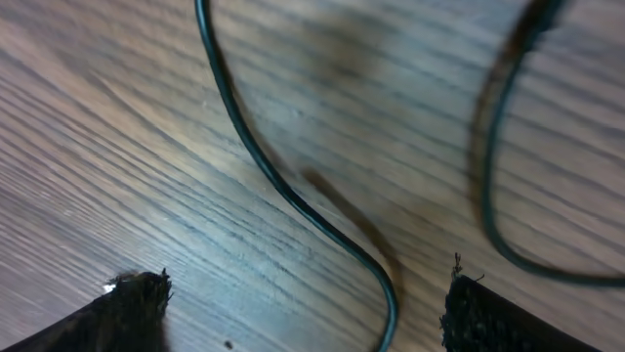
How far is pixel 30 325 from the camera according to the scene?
0.558 ft

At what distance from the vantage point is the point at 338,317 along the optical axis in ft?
0.48

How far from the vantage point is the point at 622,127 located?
4.47 inches

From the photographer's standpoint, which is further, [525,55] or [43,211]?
[43,211]

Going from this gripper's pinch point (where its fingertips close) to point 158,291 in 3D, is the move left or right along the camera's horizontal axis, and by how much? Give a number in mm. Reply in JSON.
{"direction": "left", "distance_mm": 43}

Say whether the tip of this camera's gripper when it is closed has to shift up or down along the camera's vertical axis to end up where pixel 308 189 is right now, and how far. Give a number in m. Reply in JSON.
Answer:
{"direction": "up", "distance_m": 0.029}

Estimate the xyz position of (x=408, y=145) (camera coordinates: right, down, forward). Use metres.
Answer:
(0.038, -0.011, 0.123)

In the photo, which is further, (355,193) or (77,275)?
(77,275)

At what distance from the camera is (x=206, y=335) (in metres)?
0.16

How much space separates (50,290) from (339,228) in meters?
0.15

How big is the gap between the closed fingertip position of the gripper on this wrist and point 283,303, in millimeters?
61

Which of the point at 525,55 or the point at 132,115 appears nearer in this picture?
the point at 525,55

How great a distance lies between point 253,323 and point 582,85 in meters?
0.17

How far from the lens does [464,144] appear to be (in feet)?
0.40

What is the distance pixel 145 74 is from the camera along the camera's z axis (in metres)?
0.13

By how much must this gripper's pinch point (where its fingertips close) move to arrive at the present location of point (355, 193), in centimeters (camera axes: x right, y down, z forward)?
(1.9, -2.7, 3.6)

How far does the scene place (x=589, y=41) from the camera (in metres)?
0.11

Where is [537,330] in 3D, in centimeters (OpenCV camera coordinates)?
(4.5, 3.1, 6.3)

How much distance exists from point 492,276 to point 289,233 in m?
0.09

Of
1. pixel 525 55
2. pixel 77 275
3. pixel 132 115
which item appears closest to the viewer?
pixel 525 55

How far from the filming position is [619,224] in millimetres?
122

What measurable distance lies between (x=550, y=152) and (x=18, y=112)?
220 millimetres

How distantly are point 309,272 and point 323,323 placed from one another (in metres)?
0.03

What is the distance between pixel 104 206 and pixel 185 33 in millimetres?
87

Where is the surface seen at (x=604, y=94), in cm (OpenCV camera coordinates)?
(10.4, -2.8, 11.1)

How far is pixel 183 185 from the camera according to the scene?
0.14m

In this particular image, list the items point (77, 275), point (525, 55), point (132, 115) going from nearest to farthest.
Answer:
point (525, 55), point (132, 115), point (77, 275)
